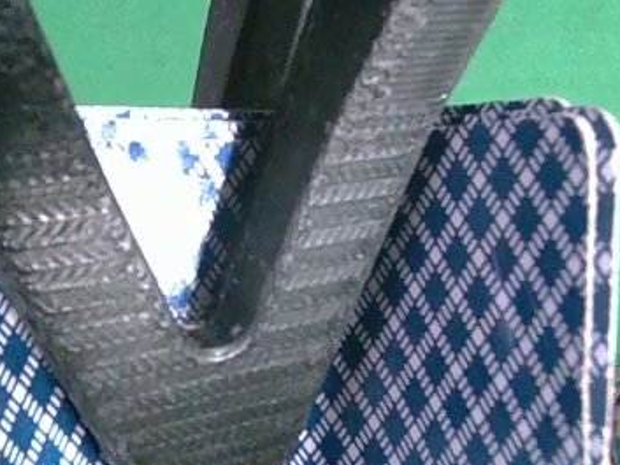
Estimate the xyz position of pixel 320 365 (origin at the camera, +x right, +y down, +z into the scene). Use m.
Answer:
(0.001, 0.012, 0.062)

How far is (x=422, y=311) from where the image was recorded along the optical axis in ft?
0.21

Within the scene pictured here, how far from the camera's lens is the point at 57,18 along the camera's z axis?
0.818 ft

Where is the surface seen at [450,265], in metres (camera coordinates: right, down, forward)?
(0.012, 0.003, 0.063)

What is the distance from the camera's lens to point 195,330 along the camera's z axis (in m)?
0.06

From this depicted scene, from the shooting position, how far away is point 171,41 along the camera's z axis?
0.830 ft

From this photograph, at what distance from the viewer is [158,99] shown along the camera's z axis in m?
0.25

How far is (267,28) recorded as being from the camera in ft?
0.25

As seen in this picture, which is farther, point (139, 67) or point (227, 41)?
point (139, 67)

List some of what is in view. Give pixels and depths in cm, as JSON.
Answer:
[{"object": "blue-and-white diamond-backed card", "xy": [443, 444], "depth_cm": 6.4}]

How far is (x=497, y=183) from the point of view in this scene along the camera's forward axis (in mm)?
59

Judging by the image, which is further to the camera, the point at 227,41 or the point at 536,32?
the point at 536,32

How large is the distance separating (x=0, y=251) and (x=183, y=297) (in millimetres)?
20

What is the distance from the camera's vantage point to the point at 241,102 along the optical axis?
0.254 feet

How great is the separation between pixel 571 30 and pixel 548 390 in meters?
0.24

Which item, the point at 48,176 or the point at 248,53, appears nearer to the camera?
the point at 48,176

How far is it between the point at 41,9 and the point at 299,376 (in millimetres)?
235

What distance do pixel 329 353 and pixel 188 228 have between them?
0.02m
